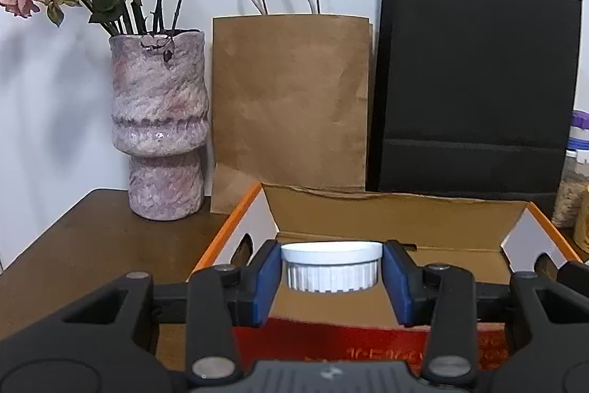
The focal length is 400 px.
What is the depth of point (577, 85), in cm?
57.2
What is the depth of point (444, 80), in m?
0.455
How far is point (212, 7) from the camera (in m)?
0.528
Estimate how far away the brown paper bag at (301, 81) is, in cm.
52.9
